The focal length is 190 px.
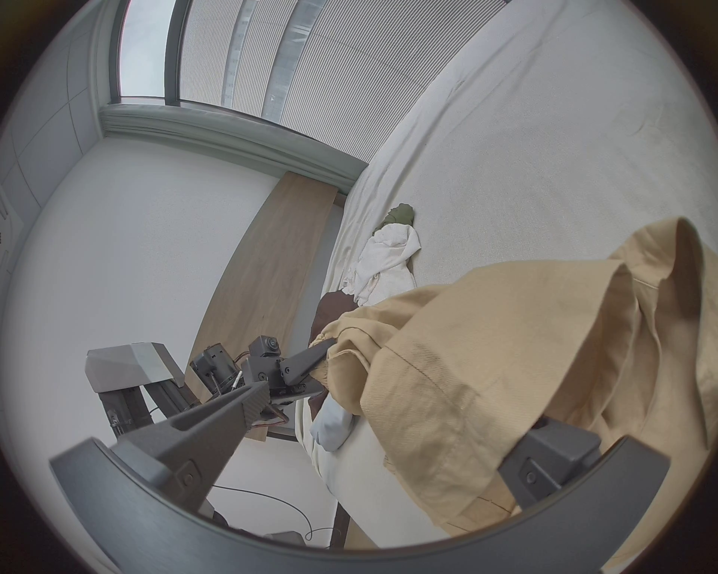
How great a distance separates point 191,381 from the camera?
0.591 metres

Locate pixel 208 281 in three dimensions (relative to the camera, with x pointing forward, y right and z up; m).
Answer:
(0.790, -0.716, 0.028)

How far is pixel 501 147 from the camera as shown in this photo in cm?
20.4

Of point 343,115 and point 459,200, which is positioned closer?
point 459,200

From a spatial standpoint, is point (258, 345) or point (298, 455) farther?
point (298, 455)

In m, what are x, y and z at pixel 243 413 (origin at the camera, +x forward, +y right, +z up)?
(0.064, -0.047, -0.052)

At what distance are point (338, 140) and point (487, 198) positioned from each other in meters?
1.204

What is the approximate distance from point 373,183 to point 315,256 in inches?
19.95

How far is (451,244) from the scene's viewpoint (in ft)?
0.869

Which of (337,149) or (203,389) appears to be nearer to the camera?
(203,389)

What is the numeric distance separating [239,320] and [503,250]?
0.909 meters

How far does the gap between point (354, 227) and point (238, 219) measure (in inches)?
28.26

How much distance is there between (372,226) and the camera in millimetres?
576

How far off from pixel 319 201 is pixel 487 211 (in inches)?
44.88

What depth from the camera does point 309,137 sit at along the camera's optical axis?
3.428 ft

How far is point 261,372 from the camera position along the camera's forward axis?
0.587 feet

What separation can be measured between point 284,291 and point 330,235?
1.590 feet

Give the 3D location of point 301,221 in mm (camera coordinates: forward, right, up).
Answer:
(1066, -324, 386)

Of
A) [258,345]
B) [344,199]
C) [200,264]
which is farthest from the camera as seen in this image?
[344,199]

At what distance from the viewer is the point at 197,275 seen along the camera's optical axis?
2.540 feet

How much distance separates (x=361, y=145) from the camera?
1057 mm

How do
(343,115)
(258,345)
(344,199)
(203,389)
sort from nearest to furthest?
(258,345)
(203,389)
(343,115)
(344,199)

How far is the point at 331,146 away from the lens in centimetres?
109.4
